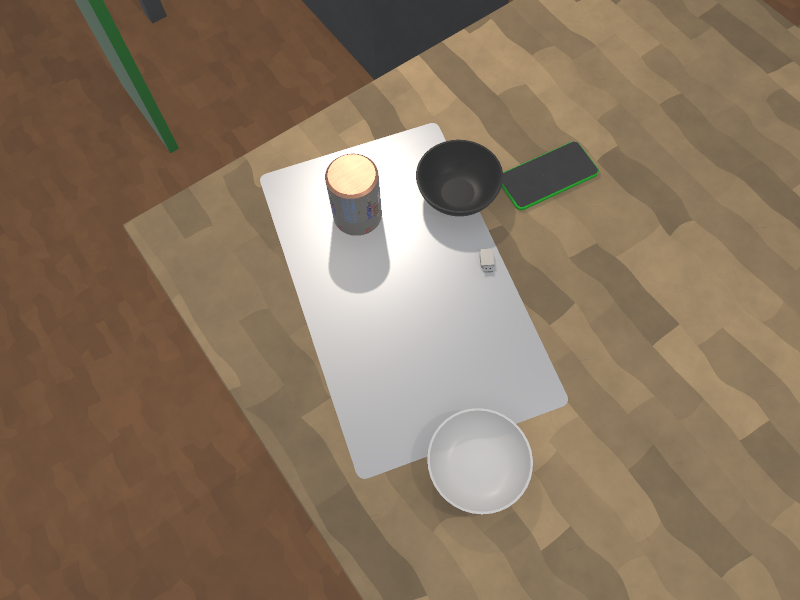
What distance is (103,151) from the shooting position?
2208mm

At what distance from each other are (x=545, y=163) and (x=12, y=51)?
2140mm

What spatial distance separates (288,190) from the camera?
42.28 inches

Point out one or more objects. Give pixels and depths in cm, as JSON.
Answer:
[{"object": "bowl", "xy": [480, 461], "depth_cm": 89.4}, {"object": "can", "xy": [354, 194], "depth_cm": 93.9}]

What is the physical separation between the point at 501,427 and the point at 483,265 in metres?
0.240

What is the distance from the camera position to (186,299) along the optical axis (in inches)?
39.44

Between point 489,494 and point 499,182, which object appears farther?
point 499,182

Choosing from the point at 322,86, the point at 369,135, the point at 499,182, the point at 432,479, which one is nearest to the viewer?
the point at 432,479

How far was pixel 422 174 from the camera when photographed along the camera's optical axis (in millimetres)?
1042

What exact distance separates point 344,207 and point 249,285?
18.3 cm

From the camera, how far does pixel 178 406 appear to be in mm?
1860

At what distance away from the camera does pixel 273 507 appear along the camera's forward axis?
1747 millimetres

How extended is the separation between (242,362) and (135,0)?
203.9 centimetres

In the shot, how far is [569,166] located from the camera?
107.1 cm

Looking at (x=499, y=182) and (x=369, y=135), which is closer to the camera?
(x=499, y=182)

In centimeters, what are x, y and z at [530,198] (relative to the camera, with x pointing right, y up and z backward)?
(19.7, 15.4, -104.9)

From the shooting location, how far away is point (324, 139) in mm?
1112

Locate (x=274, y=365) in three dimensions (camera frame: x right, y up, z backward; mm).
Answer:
(-173, -90, -958)
